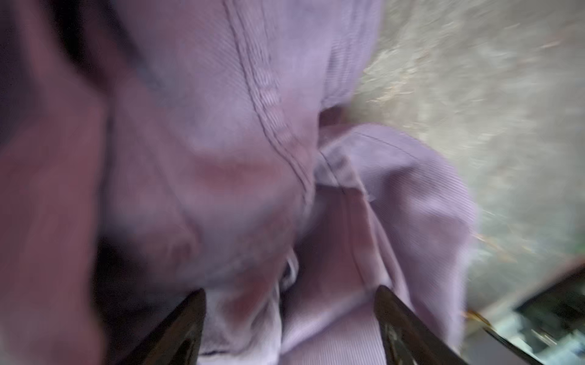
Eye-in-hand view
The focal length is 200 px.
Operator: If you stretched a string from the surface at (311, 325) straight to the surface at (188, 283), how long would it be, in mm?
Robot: 63
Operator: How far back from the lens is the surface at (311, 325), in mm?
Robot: 104
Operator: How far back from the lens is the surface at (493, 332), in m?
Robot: 0.210
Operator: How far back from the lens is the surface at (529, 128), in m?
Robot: 0.176
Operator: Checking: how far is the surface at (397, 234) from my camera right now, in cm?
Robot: 12.1
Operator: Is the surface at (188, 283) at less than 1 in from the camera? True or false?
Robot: False.
